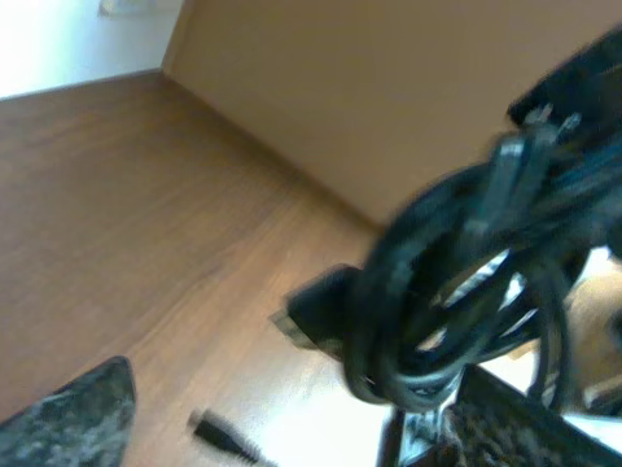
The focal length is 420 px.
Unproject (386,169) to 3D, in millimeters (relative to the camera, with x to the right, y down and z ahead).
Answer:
(161, -137, 903)

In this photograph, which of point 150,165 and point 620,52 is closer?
point 620,52

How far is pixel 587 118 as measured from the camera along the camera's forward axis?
19.7cm

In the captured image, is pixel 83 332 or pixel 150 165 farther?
pixel 150 165

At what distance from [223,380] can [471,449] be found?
1.427 ft

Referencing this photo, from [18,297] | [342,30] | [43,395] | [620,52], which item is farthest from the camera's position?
[342,30]

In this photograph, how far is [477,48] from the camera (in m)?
0.756

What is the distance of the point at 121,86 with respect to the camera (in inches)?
32.41

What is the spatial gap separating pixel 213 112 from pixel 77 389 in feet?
3.083

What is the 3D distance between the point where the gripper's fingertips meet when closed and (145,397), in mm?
392

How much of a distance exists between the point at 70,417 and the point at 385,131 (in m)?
0.860

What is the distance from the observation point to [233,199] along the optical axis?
74.8 centimetres

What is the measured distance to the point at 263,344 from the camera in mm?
551

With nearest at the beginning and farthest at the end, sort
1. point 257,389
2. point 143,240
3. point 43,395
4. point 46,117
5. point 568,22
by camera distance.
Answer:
point 43,395
point 257,389
point 143,240
point 46,117
point 568,22

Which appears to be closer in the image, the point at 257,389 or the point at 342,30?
the point at 257,389

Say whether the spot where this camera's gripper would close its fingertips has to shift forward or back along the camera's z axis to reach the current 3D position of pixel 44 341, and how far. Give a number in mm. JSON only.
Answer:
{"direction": "forward", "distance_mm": 316}

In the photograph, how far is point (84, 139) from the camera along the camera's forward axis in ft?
2.152

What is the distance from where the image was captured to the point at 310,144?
935mm

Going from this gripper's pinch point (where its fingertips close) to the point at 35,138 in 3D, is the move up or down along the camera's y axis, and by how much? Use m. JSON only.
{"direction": "up", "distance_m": 0.173}

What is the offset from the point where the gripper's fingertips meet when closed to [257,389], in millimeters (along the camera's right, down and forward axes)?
(-61, 152, 404)

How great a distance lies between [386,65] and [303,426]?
65.7cm

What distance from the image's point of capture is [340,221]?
0.884 m

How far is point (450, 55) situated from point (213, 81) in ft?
1.665

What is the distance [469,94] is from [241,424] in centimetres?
68.8

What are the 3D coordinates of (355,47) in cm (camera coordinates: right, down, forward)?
(8.7, -36.2, 82.1)

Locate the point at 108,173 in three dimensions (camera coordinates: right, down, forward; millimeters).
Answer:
(-307, -91, 627)

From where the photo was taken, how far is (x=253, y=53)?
89.2 cm
